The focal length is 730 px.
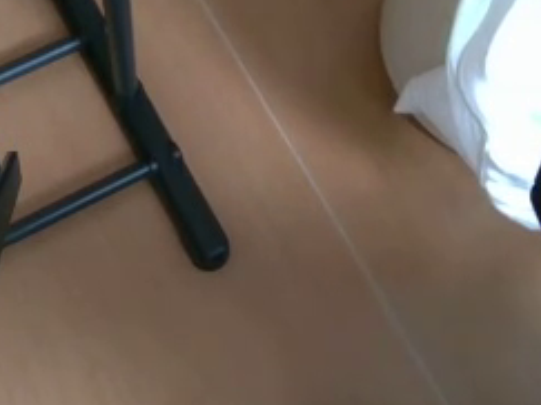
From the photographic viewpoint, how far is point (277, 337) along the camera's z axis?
739 mm

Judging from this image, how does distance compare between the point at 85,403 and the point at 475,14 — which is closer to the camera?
the point at 475,14

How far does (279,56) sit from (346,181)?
6.42 inches

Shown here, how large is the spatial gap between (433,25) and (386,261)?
0.27m

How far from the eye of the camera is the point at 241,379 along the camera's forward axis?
722 mm

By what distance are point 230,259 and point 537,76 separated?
370mm

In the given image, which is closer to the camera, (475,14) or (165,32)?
(475,14)

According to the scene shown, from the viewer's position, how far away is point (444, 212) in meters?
0.80

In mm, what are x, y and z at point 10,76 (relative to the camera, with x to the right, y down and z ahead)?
(-279, -135, 764)

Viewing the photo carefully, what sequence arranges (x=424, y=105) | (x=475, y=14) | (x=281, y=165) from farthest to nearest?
(x=281, y=165) > (x=424, y=105) > (x=475, y=14)

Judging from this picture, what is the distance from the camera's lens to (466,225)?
802mm

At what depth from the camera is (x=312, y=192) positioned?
789 mm

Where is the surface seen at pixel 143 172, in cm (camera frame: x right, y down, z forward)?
(-13.1, -3.2, 74.2)

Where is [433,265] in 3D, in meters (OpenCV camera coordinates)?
(0.170, 0.066, 0.783)

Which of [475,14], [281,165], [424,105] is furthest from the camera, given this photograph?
[281,165]

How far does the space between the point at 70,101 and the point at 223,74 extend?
172 mm

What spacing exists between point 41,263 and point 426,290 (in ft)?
1.31

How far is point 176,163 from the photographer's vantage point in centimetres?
74.2

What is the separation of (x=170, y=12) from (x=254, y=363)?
0.40 m

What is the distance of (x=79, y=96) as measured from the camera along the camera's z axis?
2.573ft

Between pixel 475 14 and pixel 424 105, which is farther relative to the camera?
pixel 424 105

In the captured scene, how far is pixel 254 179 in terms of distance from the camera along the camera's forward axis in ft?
2.57

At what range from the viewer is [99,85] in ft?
2.58
